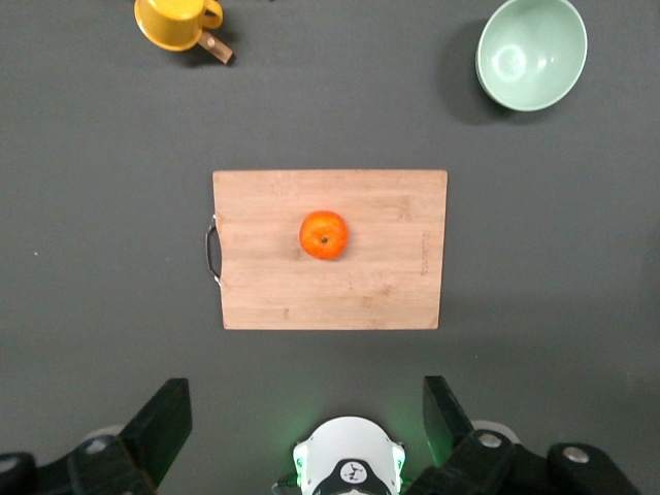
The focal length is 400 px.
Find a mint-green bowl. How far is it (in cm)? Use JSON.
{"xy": [532, 43], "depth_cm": 52.1}
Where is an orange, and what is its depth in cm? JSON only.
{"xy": [324, 231], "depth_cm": 52.3}
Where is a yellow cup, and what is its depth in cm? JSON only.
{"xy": [172, 25], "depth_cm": 44.2}
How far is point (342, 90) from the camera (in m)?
0.550
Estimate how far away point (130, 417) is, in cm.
66.2
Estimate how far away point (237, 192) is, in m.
0.568
